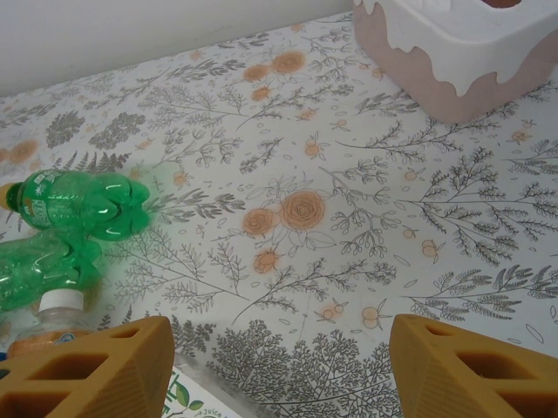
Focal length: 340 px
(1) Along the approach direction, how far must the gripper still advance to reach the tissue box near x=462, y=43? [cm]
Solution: 19.3 centimetres.
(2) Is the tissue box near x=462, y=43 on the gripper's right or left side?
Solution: Right.
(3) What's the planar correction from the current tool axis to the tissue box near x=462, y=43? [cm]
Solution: 12.6 centimetres to the right, then 7.0 centimetres up.
